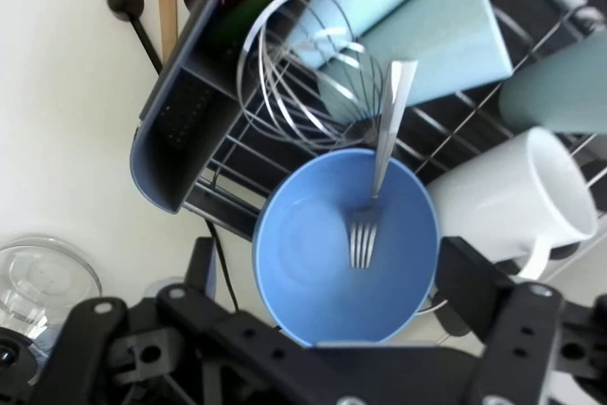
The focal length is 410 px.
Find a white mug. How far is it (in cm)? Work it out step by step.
Pixel: (511, 192)
Endpoints: (484, 153), (545, 266)
Apparent span = sqrt((545 - 484)**2 + (266 - 153)**2) = 128 px
Real span ~ 10.3 cm
Distance = focal length * real span / apparent span = 410 * 10.3 / 128 = 33.0 cm
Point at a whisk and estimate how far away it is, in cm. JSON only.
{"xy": [303, 84], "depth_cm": 37.3}
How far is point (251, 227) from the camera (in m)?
0.418
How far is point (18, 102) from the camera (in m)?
0.448
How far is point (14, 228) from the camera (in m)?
0.533
